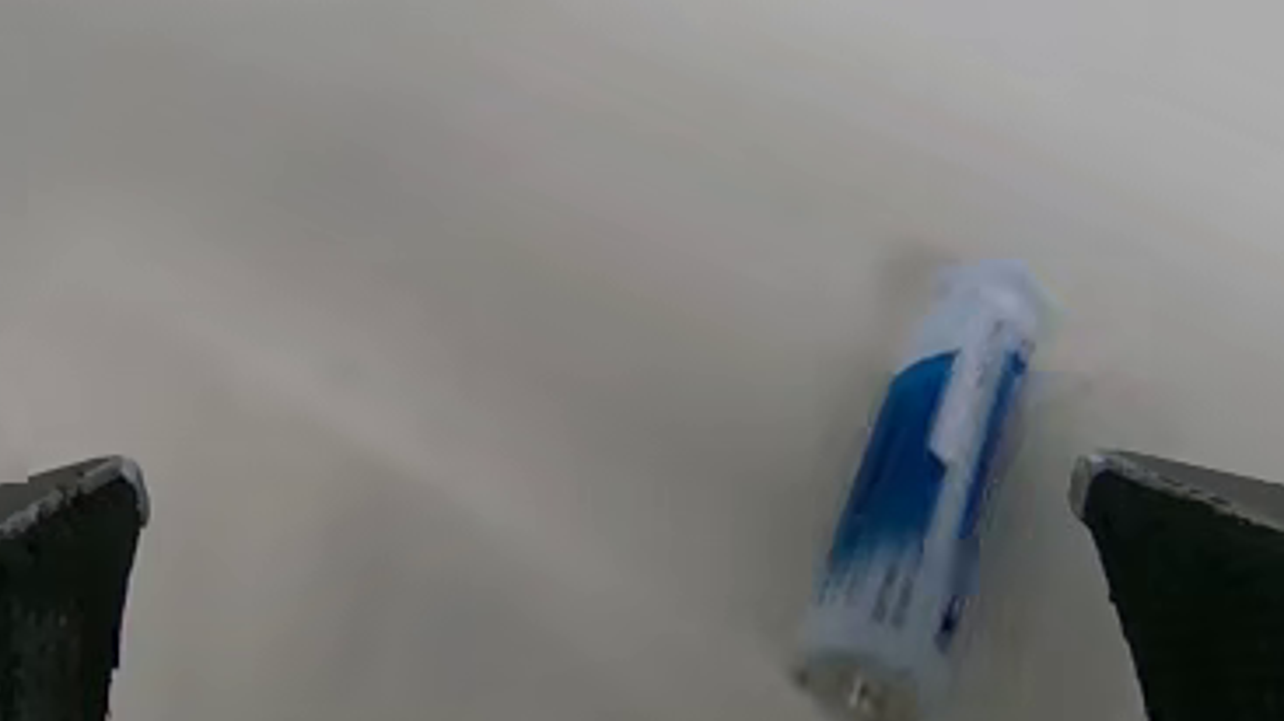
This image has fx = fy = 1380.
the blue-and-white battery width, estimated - 1.2cm
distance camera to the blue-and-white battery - 12.4cm
